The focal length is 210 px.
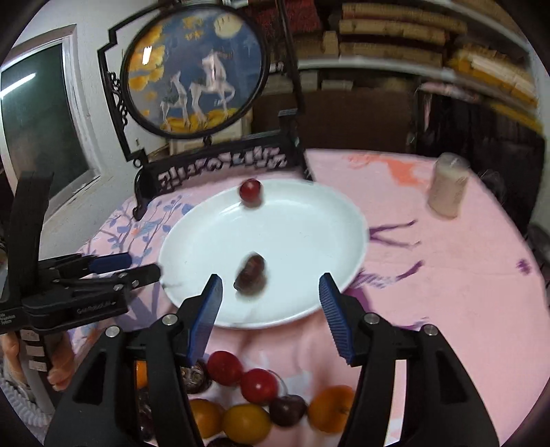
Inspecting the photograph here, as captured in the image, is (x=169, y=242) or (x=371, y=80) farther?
(x=371, y=80)

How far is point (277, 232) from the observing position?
0.289m

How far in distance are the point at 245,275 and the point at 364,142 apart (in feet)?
3.271

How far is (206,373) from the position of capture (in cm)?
13.8

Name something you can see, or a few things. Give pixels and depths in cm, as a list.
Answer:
- tabletop (447, 292): 16.4 cm

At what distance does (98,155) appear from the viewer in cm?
90.1

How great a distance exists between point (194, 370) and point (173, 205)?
33.7 cm

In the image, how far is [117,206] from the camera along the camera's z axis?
1.073m

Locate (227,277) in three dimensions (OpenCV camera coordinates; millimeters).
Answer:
(-52, 62, 237)

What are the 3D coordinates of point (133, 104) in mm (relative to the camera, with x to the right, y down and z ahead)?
(-285, -246, 313)

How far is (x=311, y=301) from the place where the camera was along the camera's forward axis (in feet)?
0.607

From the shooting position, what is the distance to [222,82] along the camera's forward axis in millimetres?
329

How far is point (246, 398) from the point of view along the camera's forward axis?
11.9 centimetres

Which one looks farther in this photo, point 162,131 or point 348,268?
point 162,131

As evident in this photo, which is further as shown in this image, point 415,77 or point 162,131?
point 415,77

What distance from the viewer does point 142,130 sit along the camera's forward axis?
44.27 inches

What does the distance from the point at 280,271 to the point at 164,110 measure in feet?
1.228

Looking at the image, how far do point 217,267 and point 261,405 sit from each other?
17.1 centimetres
